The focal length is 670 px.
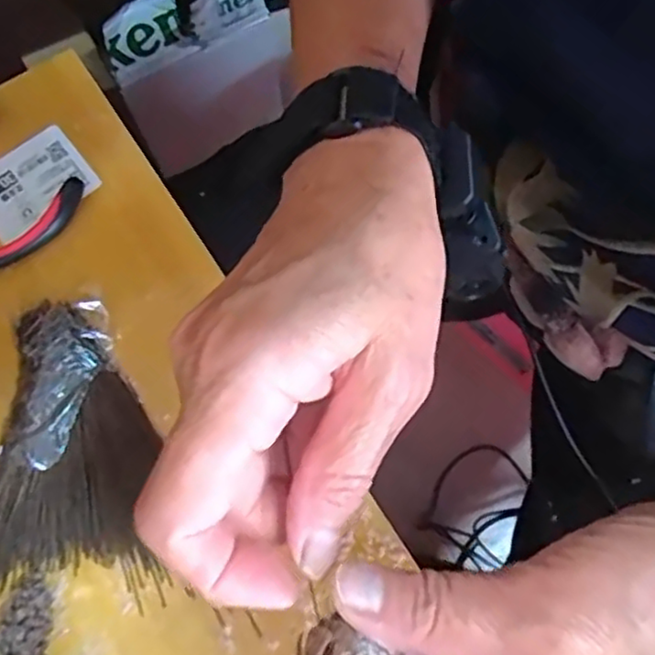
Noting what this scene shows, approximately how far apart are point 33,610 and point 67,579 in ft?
0.064

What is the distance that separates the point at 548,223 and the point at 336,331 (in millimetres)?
179

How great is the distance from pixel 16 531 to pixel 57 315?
0.313 ft

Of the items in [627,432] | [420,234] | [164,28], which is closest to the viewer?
[420,234]

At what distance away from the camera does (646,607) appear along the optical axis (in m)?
0.171

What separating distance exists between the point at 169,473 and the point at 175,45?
0.601 metres

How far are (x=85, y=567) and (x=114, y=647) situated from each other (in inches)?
1.33

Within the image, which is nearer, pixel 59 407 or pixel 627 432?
pixel 59 407

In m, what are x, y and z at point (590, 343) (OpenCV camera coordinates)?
(0.135, 0.006, 0.352)

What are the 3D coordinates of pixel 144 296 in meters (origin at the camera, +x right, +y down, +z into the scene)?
(-0.093, -0.017, 0.337)

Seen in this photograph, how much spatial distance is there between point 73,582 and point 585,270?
267 mm

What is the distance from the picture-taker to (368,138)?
20.3cm

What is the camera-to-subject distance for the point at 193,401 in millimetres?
170

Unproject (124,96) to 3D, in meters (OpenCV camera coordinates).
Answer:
(-0.216, -0.245, 0.674)

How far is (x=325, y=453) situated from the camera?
0.188m

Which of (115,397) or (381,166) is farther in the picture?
(115,397)

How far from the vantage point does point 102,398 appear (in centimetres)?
31.5

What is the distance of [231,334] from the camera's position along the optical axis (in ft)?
0.559

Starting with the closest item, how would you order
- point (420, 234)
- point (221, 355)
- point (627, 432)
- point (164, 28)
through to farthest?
1. point (221, 355)
2. point (420, 234)
3. point (627, 432)
4. point (164, 28)

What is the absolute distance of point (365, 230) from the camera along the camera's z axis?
185 millimetres

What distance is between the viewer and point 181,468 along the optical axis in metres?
0.168

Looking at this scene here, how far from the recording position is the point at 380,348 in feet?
0.586
